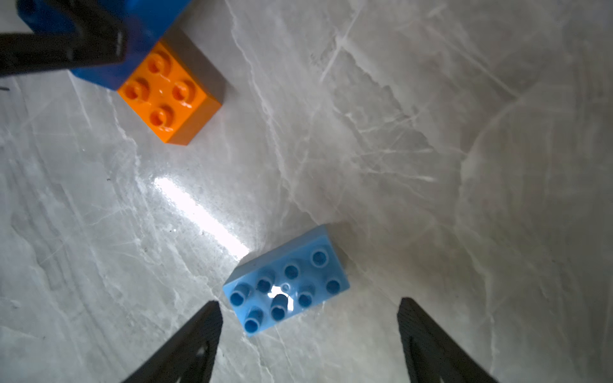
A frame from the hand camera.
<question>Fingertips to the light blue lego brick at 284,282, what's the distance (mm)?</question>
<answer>22 mm</answer>
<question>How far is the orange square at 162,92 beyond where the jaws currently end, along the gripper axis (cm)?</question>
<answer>5.2 cm</answer>
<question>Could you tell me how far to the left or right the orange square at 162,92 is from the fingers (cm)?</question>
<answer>Left by 7.1 cm</answer>
